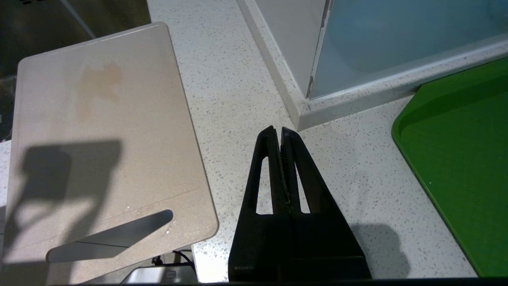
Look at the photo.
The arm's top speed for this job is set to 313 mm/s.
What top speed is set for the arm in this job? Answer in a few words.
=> 313 mm/s
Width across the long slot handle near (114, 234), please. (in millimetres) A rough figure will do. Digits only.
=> 32
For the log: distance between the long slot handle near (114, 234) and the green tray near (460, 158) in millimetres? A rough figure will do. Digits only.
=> 430
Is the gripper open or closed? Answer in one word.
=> Closed
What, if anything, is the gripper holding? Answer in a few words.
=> Nothing
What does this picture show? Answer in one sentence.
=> A black gripper is over a speckled white countertop, with a beige board with a slot handle on the left and a green tray-like object on the right.
